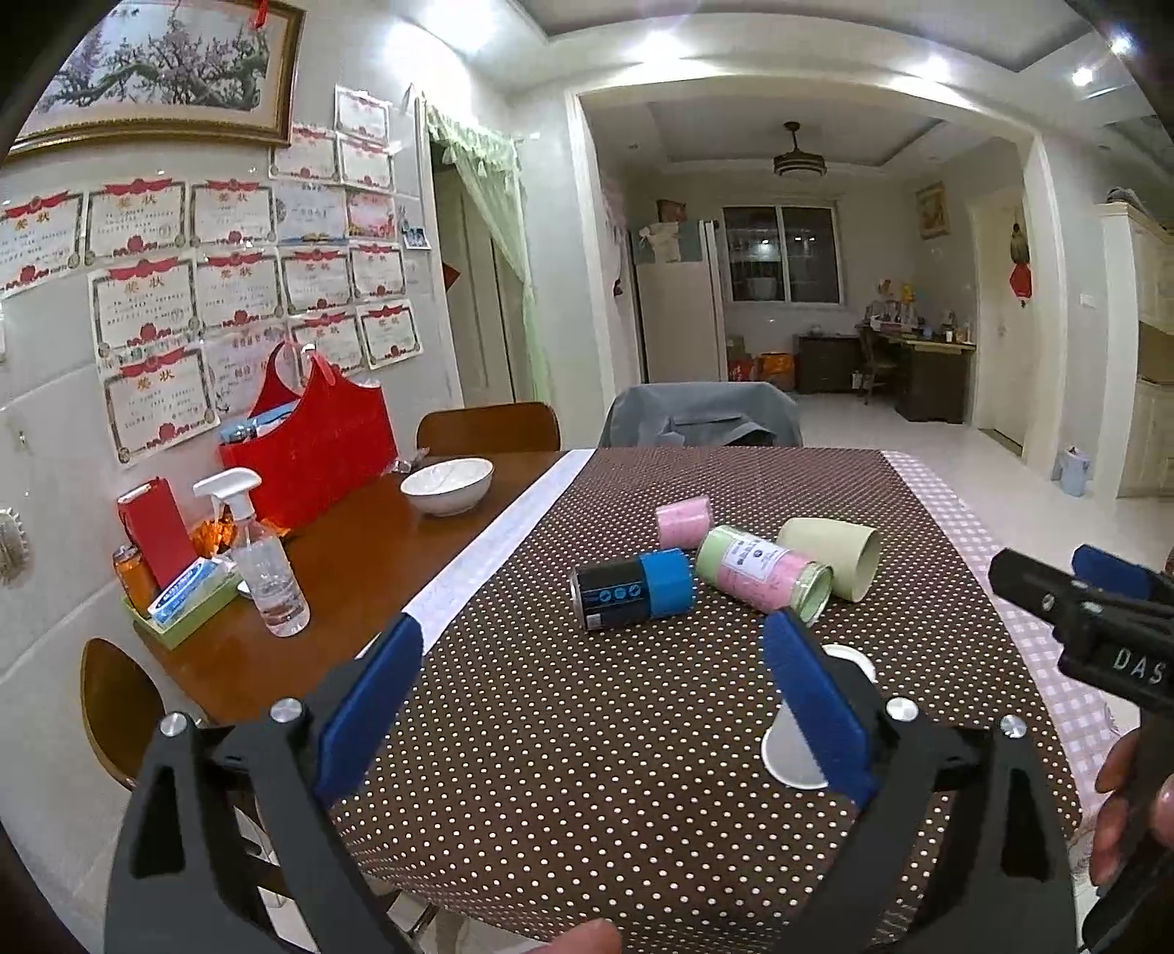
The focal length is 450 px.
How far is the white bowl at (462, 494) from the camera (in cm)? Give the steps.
Actual size ≈ 14.5 cm
Edges: (407, 496), (491, 480)
Size in pixels = √((491 - 407)² + (496 - 480)²) = 86 px
Distance from the camera = focal length × actual size / size in pixels = 450 × 14.5 / 86 = 75.9 cm
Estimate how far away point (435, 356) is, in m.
1.571
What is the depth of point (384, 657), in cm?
9.0
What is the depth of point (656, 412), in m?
1.149
